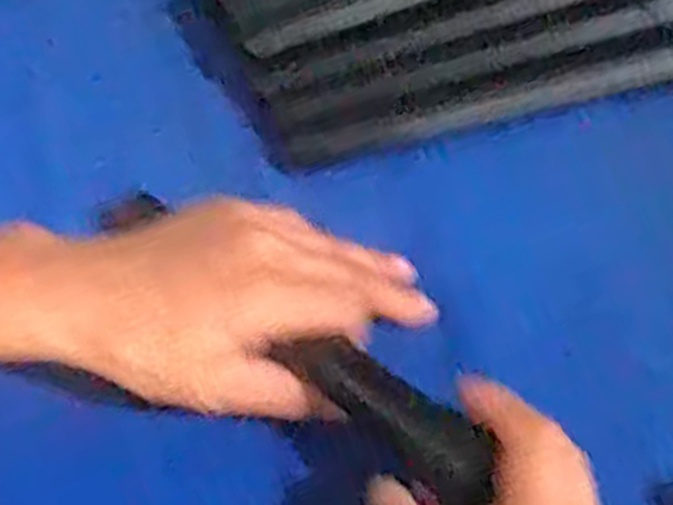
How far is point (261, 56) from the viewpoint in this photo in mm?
539

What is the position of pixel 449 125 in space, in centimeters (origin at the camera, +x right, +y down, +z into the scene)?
(6.1, -6.8, 50.8)

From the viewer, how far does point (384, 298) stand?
42.9cm

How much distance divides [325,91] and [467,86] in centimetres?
7.7

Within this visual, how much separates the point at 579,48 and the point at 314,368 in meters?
0.24

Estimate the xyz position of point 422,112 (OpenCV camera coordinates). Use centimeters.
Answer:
(4.7, -7.5, 51.4)

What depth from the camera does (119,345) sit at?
0.40 metres

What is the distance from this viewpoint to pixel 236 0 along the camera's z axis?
0.56m

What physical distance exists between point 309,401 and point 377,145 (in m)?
0.16

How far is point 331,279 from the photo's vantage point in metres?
0.41

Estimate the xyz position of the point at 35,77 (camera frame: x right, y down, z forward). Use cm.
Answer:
(-17.7, -10.5, 59.8)

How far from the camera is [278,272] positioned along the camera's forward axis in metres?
0.40

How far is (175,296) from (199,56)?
0.716ft

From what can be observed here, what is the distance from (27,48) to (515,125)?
30.4 cm

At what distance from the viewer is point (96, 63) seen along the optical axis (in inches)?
23.04

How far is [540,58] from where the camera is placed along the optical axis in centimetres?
51.6

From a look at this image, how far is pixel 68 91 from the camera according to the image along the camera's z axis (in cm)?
58.7
